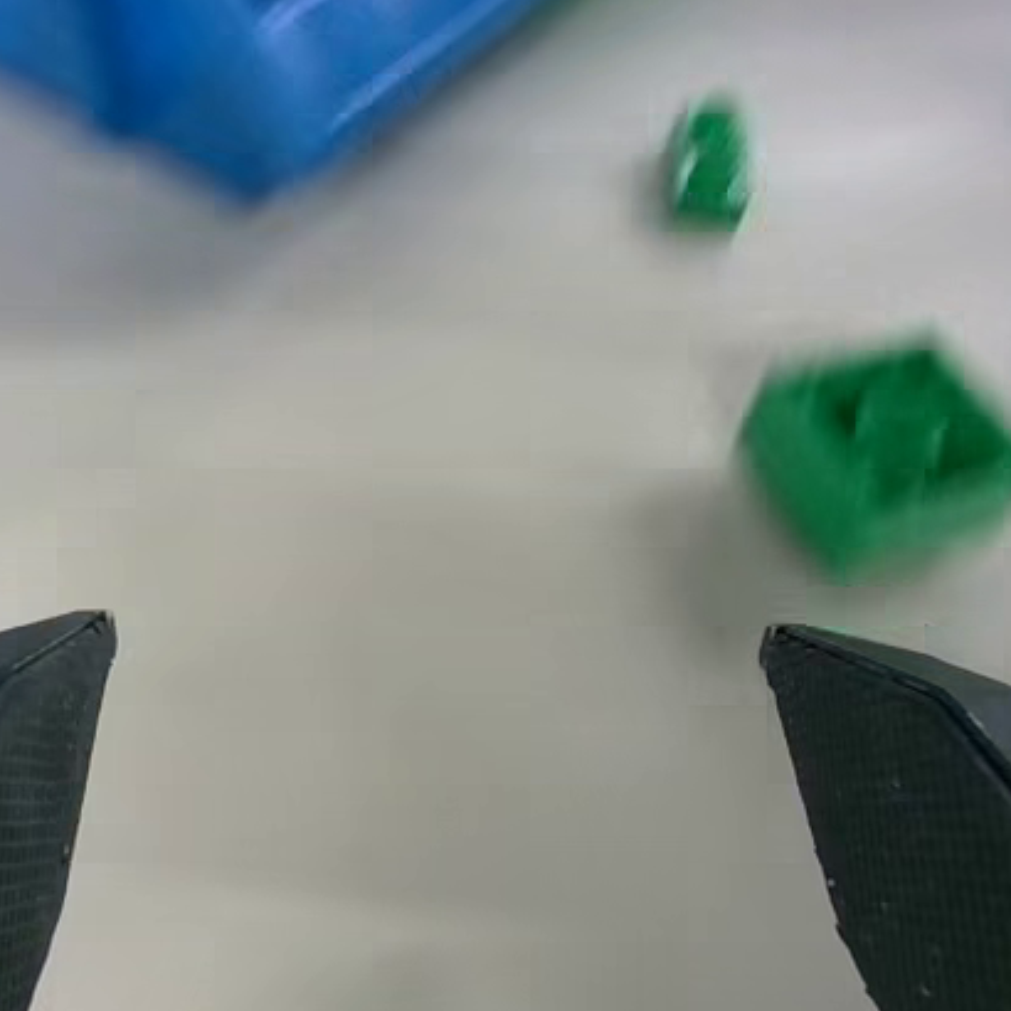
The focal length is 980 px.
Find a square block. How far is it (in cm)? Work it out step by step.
Pixel: (884, 457)
Edge pixels: (796, 363), (956, 539)
Apparent size = √((956 − 796)² + (539 − 363)²) = 238 px
Physical size ≈ 3.9 cm
Depth = focal length × physical size / apparent size = 980 × 3.9 / 238 = 16.1 cm
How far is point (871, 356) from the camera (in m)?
0.16
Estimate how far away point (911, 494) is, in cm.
15.5
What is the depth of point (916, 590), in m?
0.16
